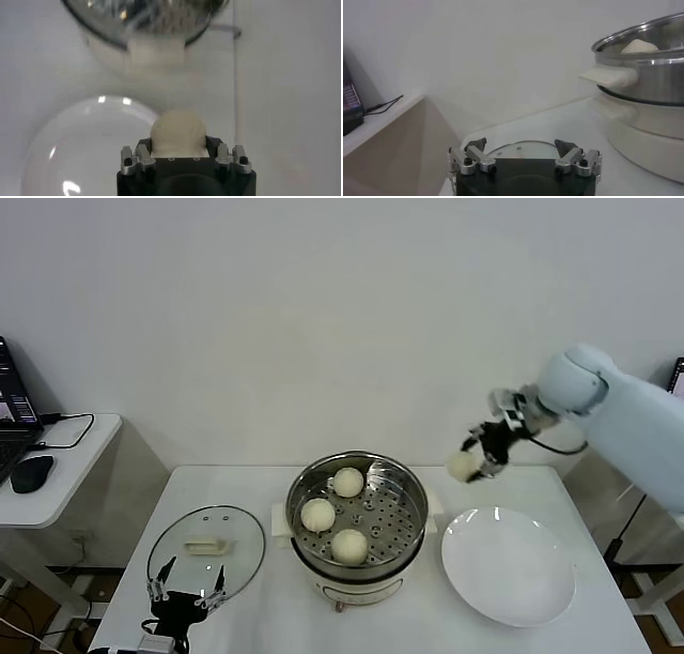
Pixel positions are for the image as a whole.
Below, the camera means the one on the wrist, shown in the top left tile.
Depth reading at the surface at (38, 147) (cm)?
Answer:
35.1
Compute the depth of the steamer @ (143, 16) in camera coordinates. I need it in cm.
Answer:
22.6
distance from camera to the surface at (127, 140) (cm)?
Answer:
40.5
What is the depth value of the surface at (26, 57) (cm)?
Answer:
37.6
